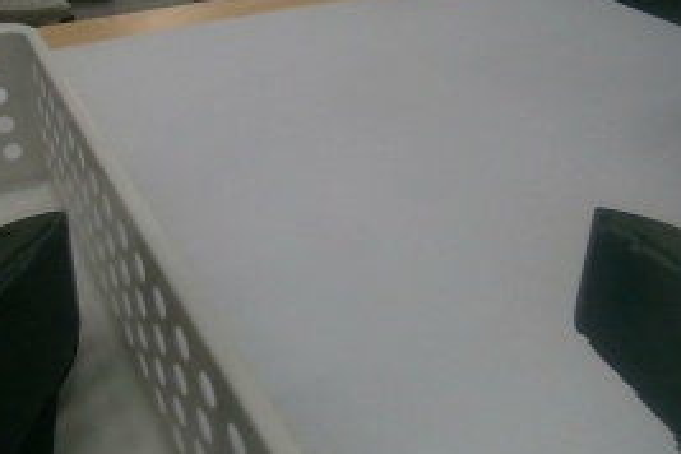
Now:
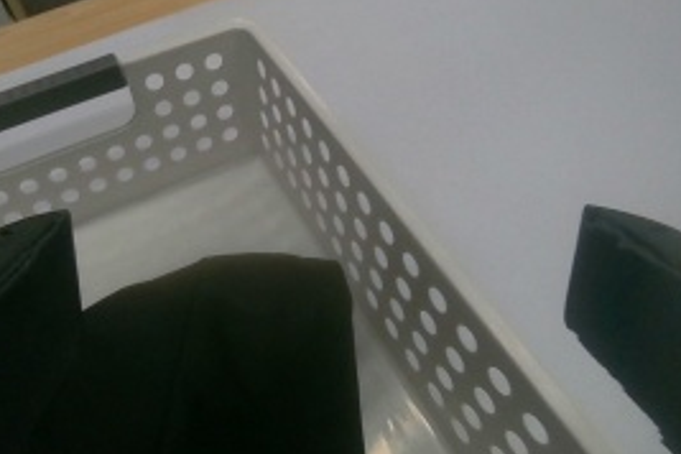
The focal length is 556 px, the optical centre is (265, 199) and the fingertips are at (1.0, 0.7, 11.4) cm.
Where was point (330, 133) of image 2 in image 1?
[84, 138]
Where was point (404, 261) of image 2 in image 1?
[136, 265]
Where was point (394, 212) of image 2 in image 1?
[126, 209]
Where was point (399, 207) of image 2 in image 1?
[133, 204]
